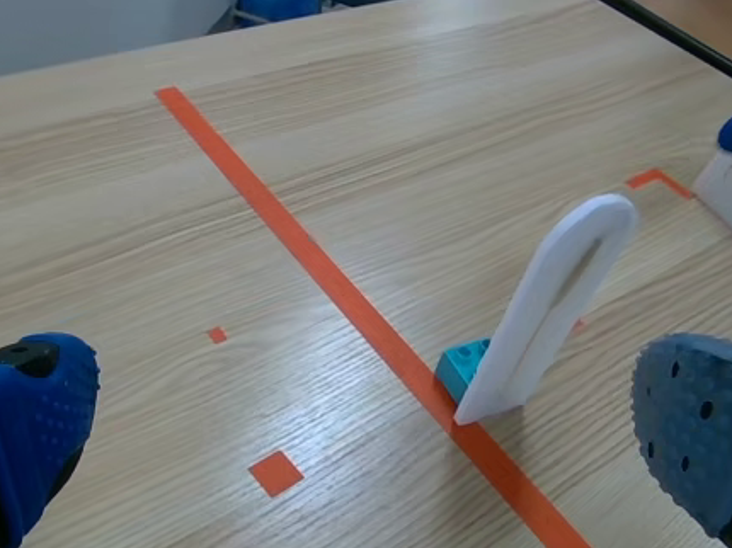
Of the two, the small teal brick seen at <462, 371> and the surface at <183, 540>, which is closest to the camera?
The surface at <183, 540>
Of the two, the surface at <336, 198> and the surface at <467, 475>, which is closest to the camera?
The surface at <467, 475>
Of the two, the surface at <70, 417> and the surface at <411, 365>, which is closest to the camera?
The surface at <70, 417>
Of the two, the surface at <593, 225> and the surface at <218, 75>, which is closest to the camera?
The surface at <593, 225>
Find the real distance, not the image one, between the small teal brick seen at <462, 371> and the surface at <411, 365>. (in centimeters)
3.5 centimetres
